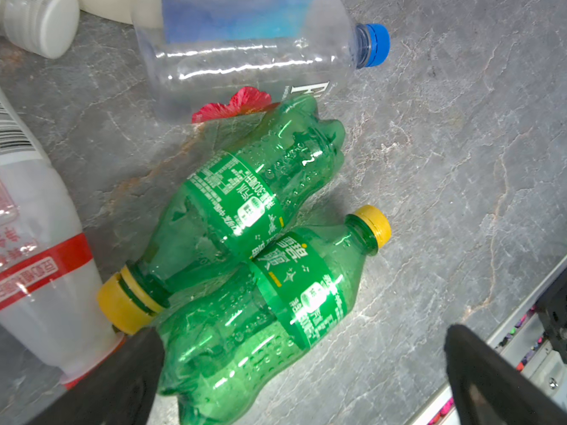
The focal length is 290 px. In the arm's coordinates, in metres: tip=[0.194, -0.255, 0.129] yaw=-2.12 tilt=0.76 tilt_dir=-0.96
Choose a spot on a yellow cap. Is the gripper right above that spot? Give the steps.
Yellow cap: pixel (125, 303)
Going straight down, the gripper lands at: (253, 311)
Offset right in the picture: about -0.061 m
Offset up in the picture: about 0.005 m
Picture right, in the arm's axes = (cos(yaw), sin(yaw)) = (cos(-2.12), sin(-2.12)) = (-0.522, -0.853)
Picture up, in the arm's axes = (-sin(yaw), cos(yaw)) = (0.853, -0.522)
Move = offset right * picture right + offset up * picture up = -0.061 * (-0.522, -0.853) + 0.005 * (0.853, -0.522) = (0.036, 0.049) m
Goal = tip + move = (0.194, -0.255) + (0.036, 0.049) = (0.230, -0.206) m
Distance to move = sqrt(0.036^2 + 0.049^2) = 0.061 m
Lined up (within 0.02 m)? 0.061 >= 0.02, so no
